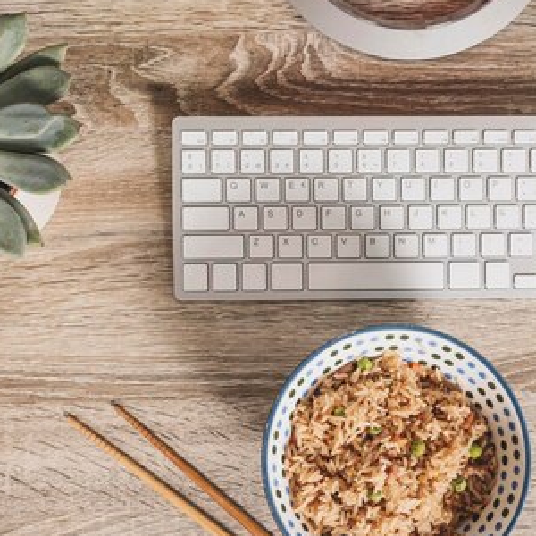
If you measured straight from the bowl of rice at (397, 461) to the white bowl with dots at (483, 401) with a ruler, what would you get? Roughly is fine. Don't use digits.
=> Seven centimetres.
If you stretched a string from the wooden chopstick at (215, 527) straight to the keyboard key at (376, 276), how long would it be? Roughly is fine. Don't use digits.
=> Nineteen centimetres.
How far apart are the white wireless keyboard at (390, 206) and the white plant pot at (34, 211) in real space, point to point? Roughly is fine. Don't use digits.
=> Twenty-three centimetres.
